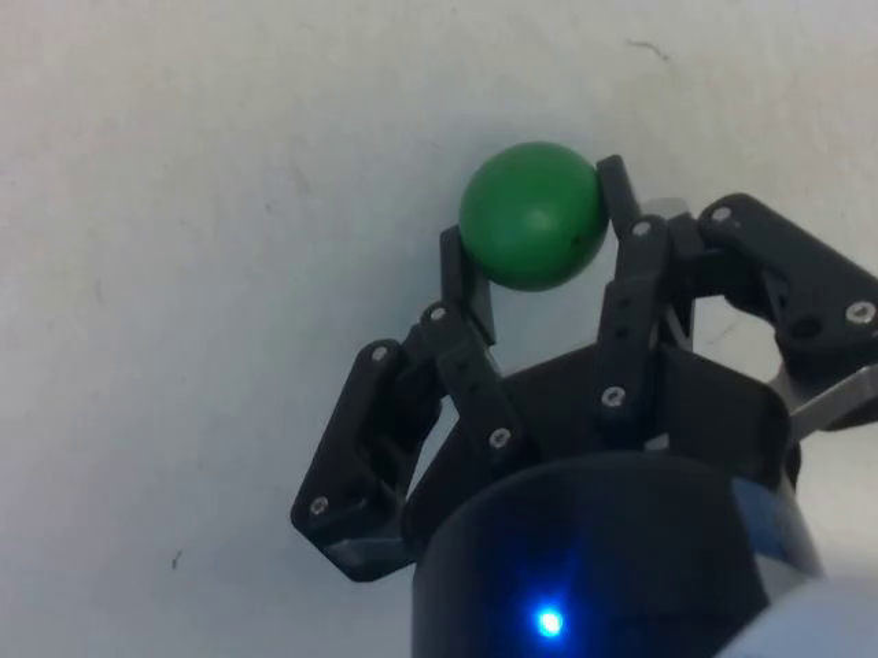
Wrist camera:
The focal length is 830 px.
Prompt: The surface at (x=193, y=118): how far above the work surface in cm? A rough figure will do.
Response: About 0 cm.

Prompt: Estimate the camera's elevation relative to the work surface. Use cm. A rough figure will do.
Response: About 28 cm.

